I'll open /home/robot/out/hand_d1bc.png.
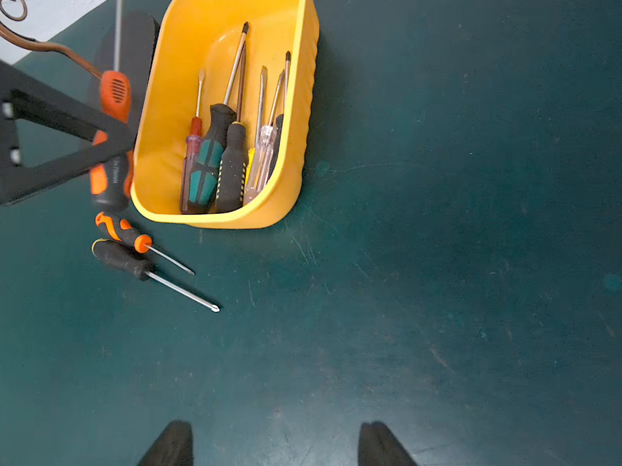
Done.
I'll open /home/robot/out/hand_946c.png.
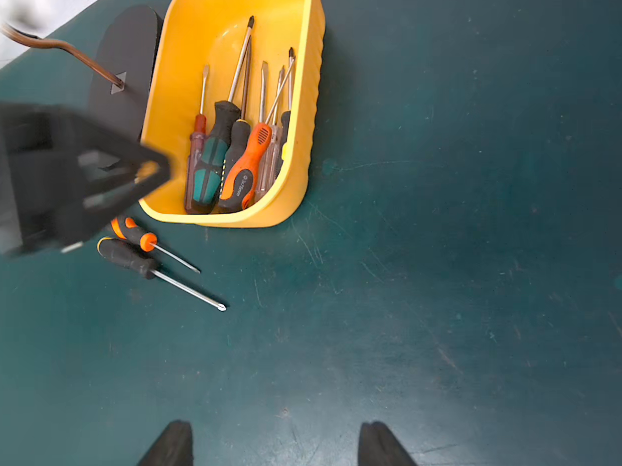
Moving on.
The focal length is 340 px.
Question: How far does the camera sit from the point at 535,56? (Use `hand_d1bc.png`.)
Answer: roughly 29 cm

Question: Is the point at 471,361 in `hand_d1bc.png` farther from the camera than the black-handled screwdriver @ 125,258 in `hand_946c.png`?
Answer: no

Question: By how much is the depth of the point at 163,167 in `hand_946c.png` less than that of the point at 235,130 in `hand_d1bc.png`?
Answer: 11 cm

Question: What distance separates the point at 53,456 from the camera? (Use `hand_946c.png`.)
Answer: roughly 33 cm

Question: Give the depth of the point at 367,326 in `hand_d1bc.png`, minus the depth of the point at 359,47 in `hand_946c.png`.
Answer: -7 cm

